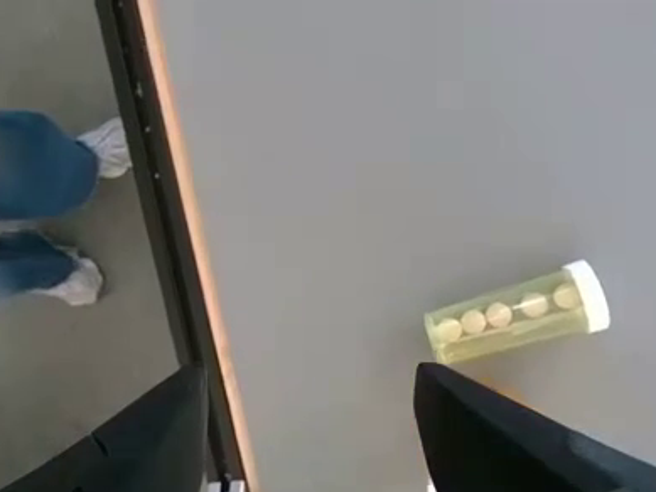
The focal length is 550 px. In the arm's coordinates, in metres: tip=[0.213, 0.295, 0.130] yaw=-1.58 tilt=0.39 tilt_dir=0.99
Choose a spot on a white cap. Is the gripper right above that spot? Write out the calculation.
White cap: pixel (596, 304)
Where the gripper would land: (394, 304)
Error right in the picture ≈ 0.073 m
Error up in the picture ≈ 0.007 m
Picture right, in the arm's axes = (cos(yaw), sin(yaw)) = (cos(-1.58), sin(-1.58)) = (-0.009, -1.000)
Picture up, in the arm's axes = (-sin(yaw), cos(yaw)) = (1.000, -0.009)
Move = error right × picture right + error up × picture up = 0.073 × (-0.009, -1.000) + 0.007 × (1.000, -0.009) = (0.006, -0.073) m
Goal = tip + move = (0.213, 0.295) + (0.006, -0.073) = (0.219, 0.222) m
Length of the move = √(0.006² + (-0.073)²) = 0.073 m
Lined up (within 0.02 m)? 0.073 ≥ 0.02, so no
